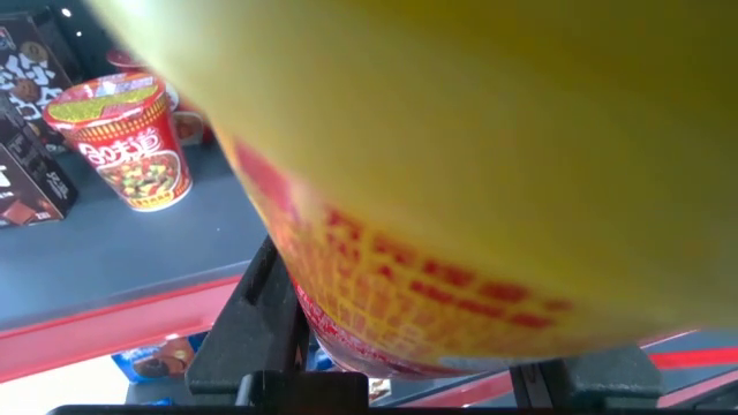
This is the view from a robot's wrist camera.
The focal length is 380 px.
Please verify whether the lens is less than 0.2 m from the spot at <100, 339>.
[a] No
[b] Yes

a

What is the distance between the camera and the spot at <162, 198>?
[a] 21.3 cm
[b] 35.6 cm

b

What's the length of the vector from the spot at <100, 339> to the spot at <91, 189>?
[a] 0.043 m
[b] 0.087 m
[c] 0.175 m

c

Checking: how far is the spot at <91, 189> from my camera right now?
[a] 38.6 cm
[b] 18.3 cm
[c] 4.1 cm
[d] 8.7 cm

a

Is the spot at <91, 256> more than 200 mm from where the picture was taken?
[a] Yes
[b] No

a

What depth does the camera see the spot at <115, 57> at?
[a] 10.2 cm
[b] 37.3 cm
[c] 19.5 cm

b

